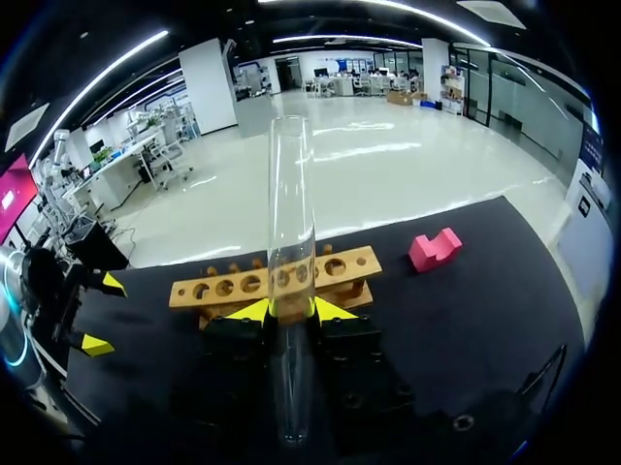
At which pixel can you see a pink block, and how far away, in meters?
(433,250), 0.249 meters

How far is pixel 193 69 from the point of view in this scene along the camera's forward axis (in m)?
3.15

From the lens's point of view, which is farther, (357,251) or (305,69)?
(305,69)

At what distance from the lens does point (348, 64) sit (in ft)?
16.11

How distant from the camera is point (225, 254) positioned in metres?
1.44

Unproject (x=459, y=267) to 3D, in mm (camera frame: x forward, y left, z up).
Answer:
(254, -265, -70)

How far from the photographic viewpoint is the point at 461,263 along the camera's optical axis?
25.9cm

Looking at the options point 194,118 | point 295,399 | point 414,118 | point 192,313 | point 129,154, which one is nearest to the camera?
point 295,399

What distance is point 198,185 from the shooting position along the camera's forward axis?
233.2cm

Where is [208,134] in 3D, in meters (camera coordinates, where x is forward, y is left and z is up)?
(4.280, 2.167, 2.217)

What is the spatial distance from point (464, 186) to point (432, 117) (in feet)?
10.46

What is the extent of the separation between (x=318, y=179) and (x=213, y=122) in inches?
140.61

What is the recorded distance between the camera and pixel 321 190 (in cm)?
188.7

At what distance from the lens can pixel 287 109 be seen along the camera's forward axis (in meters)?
4.38

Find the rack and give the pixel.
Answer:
[238, 286]

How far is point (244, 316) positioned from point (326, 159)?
246.3 cm

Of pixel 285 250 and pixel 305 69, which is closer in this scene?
pixel 285 250

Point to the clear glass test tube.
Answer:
(291, 222)

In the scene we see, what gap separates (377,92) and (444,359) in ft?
22.81

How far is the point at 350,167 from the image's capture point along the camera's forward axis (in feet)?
7.12
